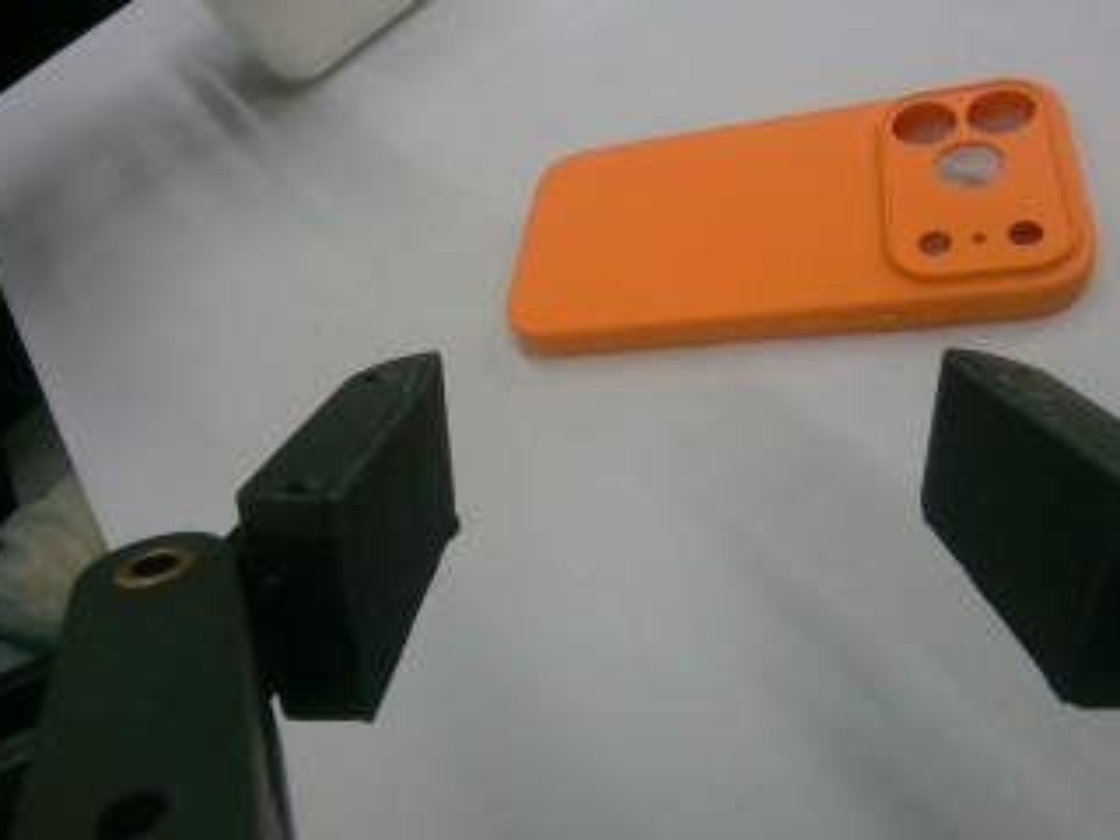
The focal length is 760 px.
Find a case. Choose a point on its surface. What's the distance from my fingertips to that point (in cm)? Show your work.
Where the fingertips would meet: pixel (696, 463), depth ≈ 11.2 cm
Case: pixel (771, 218), depth ≈ 20.9 cm
Ahead = object depth − fingertip depth = 20.9 − 11.2 = 9.7 cm
Right of the fingertips ≈ 2.8 cm
Down from the fingertips ≈ -6.2 cm
Total distance = √(ahead² + right² + down²) = √(9.7² + 2.8² + (-6.2)²) = 11.8 cm
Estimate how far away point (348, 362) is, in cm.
24.8
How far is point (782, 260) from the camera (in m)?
0.200
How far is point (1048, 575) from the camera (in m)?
0.081
